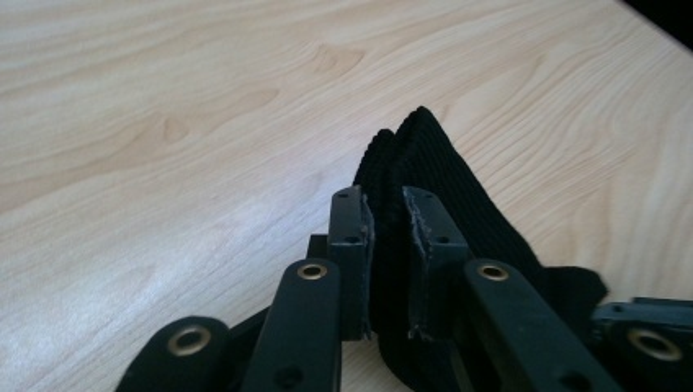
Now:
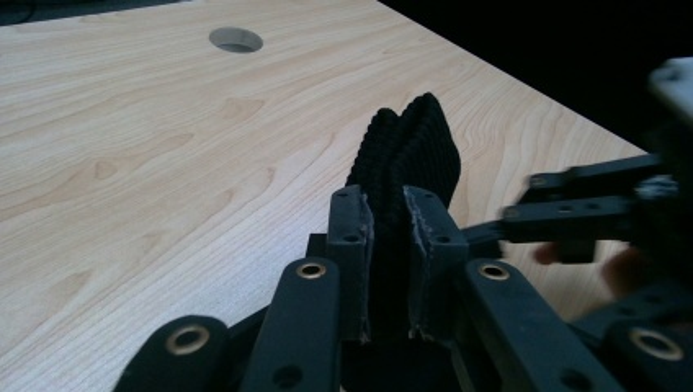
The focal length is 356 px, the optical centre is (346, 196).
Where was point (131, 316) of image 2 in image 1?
hidden
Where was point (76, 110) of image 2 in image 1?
[145, 45]
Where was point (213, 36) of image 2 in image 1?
out of view
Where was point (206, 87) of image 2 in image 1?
[296, 26]
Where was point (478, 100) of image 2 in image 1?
[629, 75]
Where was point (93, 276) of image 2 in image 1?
[158, 274]
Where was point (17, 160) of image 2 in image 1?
[79, 108]
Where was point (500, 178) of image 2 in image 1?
[653, 193]
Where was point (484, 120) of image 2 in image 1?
[636, 105]
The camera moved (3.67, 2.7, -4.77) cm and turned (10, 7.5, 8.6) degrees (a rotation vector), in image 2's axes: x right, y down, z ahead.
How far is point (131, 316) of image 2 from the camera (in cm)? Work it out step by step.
Same point in image 1: hidden, so can't triangulate
Depth by eye ≈ 16.0 cm
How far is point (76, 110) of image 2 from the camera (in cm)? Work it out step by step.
Same point in image 1: (145, 45)
Lens distortion: small
Corrected for the turn = (145, 45) rotated by (-10, -7.5, -8.6) degrees = (74, 139)
Disparity in y = 139 - 110 = 29 px
Pixels from centre = 139 - 196 = -57 px
Depth = (focal length × move down - pixels from centre × move ahead) / disparity = (356 × 2.7 - (-57) × (-4.77)) / 29 = (961.2 - 271.89) / 29 = 689.31 / 29 = 23.8 cm
